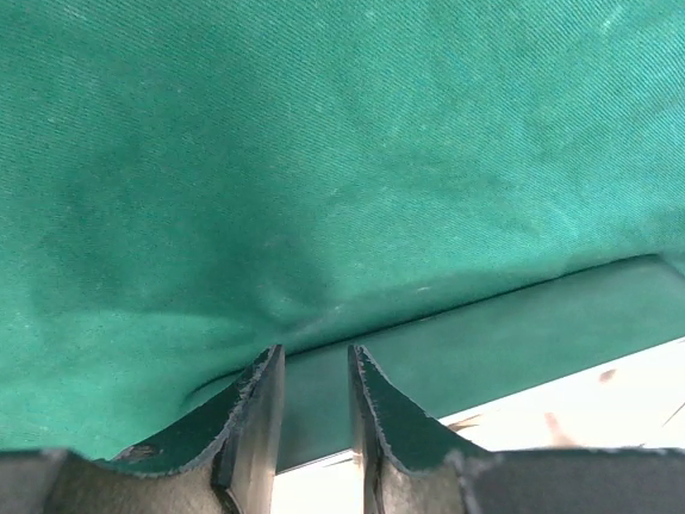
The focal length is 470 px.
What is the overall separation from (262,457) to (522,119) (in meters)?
0.111

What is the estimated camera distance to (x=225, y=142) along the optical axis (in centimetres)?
11.0

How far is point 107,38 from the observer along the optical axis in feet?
0.290

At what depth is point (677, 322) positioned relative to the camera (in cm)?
16.8

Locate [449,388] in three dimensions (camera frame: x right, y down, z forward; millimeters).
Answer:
(36, 45, 157)

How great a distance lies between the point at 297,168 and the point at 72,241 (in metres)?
0.059

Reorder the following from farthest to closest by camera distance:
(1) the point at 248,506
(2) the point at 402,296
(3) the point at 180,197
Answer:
(2) the point at 402,296 > (3) the point at 180,197 > (1) the point at 248,506

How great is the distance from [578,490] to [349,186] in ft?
0.345

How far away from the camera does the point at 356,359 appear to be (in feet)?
0.409

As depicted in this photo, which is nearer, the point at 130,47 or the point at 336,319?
the point at 130,47

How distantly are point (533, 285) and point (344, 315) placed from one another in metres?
0.081

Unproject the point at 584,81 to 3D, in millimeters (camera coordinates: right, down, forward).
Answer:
(66, -48, 128)

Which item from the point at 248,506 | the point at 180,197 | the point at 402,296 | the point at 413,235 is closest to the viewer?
the point at 248,506

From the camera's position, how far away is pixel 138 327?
0.470 ft

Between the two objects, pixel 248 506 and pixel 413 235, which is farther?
pixel 413 235

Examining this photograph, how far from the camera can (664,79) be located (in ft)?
0.444

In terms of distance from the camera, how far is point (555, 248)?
178 mm

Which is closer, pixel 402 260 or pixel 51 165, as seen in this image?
pixel 51 165

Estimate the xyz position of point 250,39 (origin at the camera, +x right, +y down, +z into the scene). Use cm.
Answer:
(-1.9, -4.4, 9.6)

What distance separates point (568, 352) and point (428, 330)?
0.163 ft

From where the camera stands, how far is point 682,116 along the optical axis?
14.8 cm

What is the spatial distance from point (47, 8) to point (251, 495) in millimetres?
97

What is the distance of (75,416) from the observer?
6.48 inches
